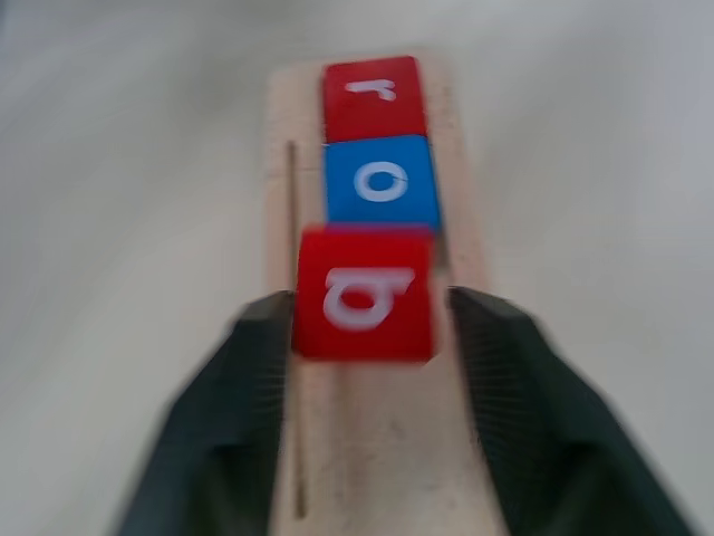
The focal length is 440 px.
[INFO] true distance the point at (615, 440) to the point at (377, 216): 0.069 metres.
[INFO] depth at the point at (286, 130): 0.134 metres.
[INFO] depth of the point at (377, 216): 0.110 metres.
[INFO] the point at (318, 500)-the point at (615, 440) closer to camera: The point at (615, 440).
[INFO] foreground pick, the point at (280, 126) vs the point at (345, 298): The point at (345, 298).
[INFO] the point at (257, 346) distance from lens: 0.073 metres.
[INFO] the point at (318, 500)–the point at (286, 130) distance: 0.101 metres.
